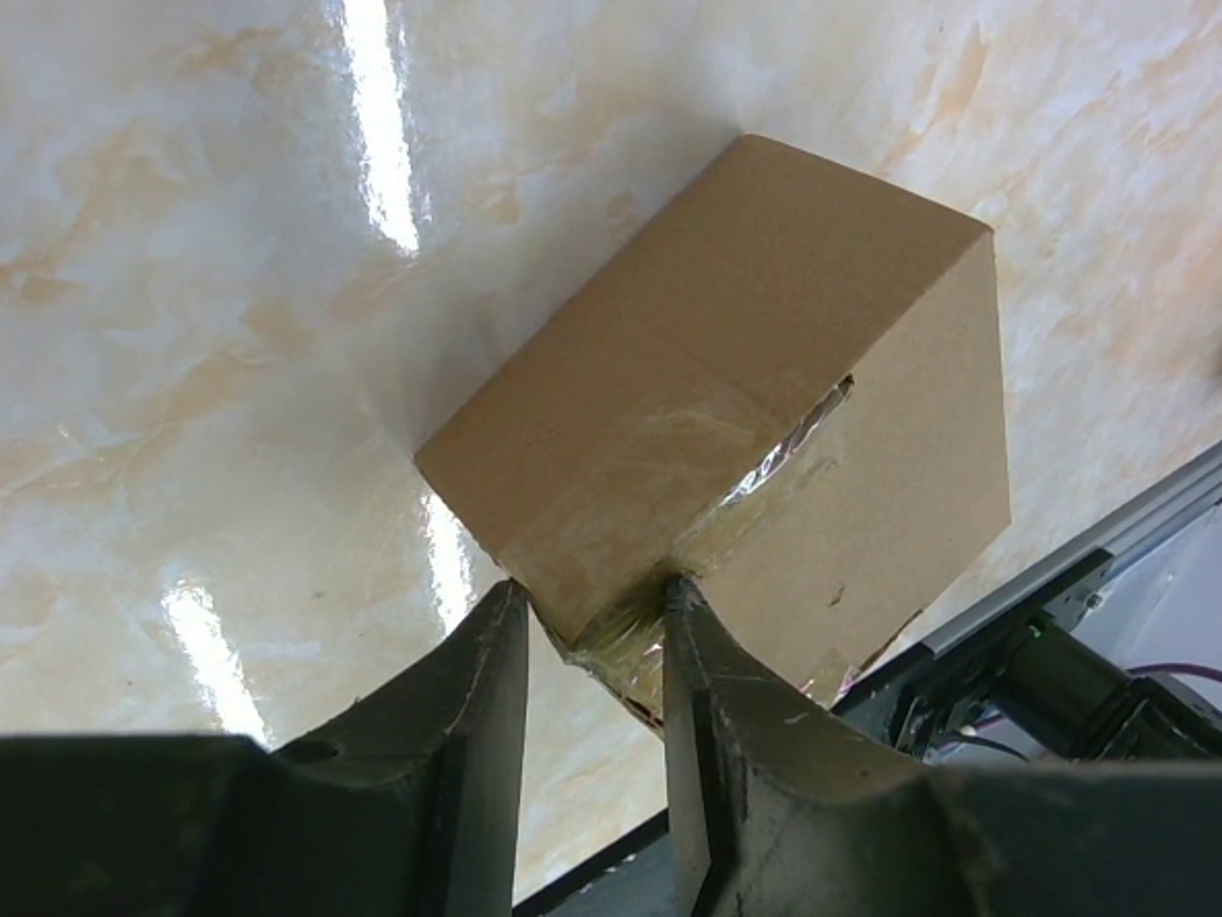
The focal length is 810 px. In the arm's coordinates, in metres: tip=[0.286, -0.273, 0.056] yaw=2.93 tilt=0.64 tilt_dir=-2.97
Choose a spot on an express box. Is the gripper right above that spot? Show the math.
Express box: pixel (742, 372)
Spot straight below the gripper: (591, 600)
Offset right in the image ≈ 0.033 m
Offset up in the image ≈ 0.038 m
Image right, in the arm's axes = (cos(yaw), sin(yaw)) = (cos(2.93), sin(2.93)) = (-0.978, 0.210)
Image up, in the arm's axes = (-sin(yaw), cos(yaw)) = (-0.210, -0.978)
Move = offset right × image right + offset up × image up = 0.033 × (-0.978, 0.210) + 0.038 × (-0.210, -0.978) = (-0.040, -0.030) m
Target = tip + move = (0.286, -0.273) + (-0.040, -0.030) = (0.246, -0.303) m
Length of the move = √((-0.040)² + (-0.030)²) = 0.050 m
Lined up (within 0.02 m)? 0.050 ≥ 0.02, so no
